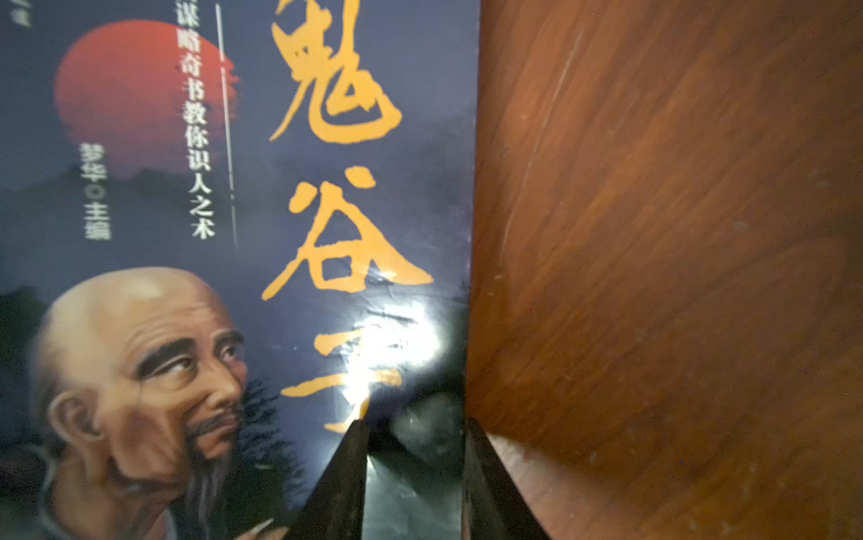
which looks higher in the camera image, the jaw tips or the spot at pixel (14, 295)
The spot at pixel (14, 295).
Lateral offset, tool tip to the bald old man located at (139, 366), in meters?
0.091 m left.
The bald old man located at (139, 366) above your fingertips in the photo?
Yes.
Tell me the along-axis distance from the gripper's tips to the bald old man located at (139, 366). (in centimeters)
1.0 cm.
